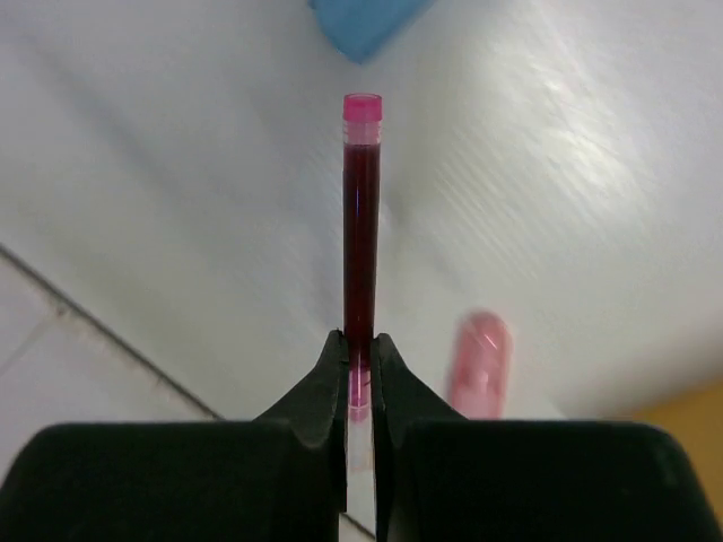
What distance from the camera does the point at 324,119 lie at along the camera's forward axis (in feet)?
0.555

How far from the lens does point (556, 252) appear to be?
185 millimetres

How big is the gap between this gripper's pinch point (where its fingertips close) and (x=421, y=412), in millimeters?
69

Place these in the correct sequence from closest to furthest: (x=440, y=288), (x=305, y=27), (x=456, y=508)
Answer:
(x=456, y=508) → (x=305, y=27) → (x=440, y=288)

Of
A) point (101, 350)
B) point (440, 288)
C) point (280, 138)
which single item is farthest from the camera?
point (101, 350)

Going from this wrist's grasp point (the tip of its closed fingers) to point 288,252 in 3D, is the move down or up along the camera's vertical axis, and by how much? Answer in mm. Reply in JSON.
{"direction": "up", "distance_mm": 33}

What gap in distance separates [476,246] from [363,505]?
21.7 centimetres

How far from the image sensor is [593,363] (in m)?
0.213

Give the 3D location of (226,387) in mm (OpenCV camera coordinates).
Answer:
(-85, 66, 263)

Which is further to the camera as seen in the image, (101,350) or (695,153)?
(101,350)

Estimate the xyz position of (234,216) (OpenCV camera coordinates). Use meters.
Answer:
(-0.060, -0.027, 0.198)

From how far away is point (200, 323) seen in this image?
0.238 m

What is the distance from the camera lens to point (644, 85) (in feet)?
0.483

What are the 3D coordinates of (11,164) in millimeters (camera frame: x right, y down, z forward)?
(-163, -51, 201)

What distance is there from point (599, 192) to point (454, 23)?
0.270 ft

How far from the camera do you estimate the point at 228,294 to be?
223mm

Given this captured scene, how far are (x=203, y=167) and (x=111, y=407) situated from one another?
18.7 cm

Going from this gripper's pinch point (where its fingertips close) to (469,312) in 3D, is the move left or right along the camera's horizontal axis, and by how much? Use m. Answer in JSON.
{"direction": "right", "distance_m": 0.049}

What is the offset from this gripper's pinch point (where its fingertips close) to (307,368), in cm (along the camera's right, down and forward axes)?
(-3.1, 2.9, 9.5)

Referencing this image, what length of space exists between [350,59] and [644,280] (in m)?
0.149

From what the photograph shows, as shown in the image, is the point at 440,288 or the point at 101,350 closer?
the point at 440,288

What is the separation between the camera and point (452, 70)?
15.4cm

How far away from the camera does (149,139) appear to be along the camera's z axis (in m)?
0.184

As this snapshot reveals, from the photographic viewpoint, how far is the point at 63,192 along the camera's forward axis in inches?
8.07

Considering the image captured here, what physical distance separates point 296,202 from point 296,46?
2.38 inches

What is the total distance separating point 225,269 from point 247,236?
0.024m

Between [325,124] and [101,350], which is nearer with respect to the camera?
[325,124]
